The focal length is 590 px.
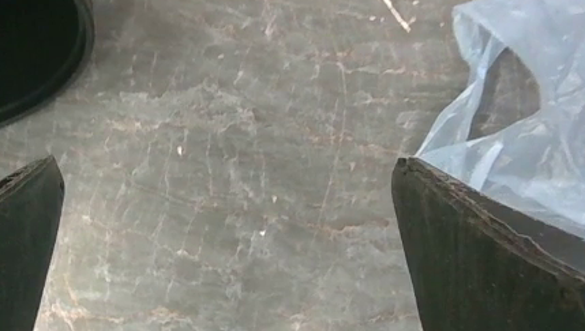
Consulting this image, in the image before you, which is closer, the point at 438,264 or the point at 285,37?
the point at 438,264

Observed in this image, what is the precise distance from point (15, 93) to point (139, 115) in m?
0.086

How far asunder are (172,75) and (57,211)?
0.279m

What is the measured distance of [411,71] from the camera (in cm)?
42.5

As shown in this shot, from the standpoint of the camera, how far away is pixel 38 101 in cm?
38.0

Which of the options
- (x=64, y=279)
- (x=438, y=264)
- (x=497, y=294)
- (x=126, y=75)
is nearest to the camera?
(x=497, y=294)

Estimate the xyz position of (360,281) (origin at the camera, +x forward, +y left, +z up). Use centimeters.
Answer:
(39.6, -4.2, -7.3)

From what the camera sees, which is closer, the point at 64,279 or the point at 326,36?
the point at 64,279

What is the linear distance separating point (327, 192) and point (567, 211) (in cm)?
14.1

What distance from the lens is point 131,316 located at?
1.251 feet

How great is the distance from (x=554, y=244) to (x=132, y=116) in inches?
13.71

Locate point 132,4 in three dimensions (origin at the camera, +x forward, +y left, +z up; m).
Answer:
(0.420, 0.119, 0.120)

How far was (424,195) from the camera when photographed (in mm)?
131

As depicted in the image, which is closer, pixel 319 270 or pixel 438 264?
pixel 438 264

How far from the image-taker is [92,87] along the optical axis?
1.334 ft

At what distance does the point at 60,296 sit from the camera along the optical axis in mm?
380

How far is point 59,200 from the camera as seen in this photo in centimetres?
14.6

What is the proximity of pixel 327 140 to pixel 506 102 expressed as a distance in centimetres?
11.8

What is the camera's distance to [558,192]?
1.113ft

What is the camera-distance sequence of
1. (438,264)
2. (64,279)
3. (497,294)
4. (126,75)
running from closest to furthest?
(497,294) < (438,264) < (64,279) < (126,75)

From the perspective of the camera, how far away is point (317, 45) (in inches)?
16.70

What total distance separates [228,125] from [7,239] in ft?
0.989

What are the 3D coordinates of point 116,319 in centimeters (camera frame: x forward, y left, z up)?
(38.0, 11.4, -9.9)
